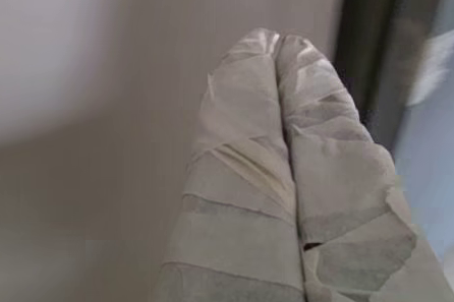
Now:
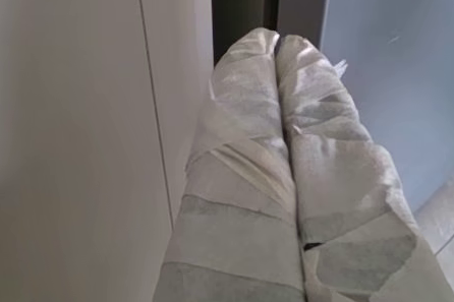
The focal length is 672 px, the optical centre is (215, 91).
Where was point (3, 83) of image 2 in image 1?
out of view
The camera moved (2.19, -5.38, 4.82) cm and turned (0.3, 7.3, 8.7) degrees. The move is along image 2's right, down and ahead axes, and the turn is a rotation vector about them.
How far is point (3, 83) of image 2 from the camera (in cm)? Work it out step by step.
In image 1: out of view, so can't triangulate
Depth ≈ 43.7 cm
